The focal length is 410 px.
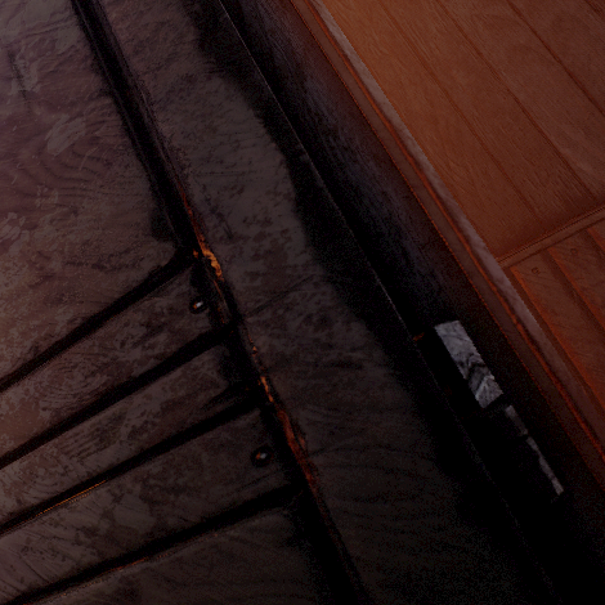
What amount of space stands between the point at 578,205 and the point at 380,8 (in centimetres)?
133

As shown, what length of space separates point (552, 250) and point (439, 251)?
3.93ft

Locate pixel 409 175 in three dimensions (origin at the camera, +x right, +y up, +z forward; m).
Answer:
(0.20, 0.24, 0.80)

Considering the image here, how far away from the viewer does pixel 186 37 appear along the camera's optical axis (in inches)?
34.0

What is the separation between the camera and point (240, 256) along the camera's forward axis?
0.76m

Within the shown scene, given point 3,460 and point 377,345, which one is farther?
point 3,460

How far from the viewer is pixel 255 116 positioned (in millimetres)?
790

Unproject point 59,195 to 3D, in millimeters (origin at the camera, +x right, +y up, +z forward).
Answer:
(-580, 256, 932)

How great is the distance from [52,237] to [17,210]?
154 mm

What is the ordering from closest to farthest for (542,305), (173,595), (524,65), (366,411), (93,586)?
(366,411) → (173,595) → (93,586) → (542,305) → (524,65)

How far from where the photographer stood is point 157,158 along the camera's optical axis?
2.86ft

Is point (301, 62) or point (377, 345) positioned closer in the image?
point (377, 345)

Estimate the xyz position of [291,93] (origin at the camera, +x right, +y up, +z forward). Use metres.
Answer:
(-0.03, 0.46, 0.92)

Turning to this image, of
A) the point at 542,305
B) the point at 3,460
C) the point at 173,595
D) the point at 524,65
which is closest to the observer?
the point at 173,595

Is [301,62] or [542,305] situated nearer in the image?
[301,62]

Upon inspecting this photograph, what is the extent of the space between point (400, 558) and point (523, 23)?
2.19m

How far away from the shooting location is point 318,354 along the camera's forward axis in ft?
2.29

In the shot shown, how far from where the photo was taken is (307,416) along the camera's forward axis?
691 mm

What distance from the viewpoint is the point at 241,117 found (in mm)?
799

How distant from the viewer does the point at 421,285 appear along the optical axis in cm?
79

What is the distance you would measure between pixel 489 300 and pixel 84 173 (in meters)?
0.89

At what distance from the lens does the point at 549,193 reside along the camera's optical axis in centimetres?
180

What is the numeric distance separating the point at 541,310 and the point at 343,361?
1.35m
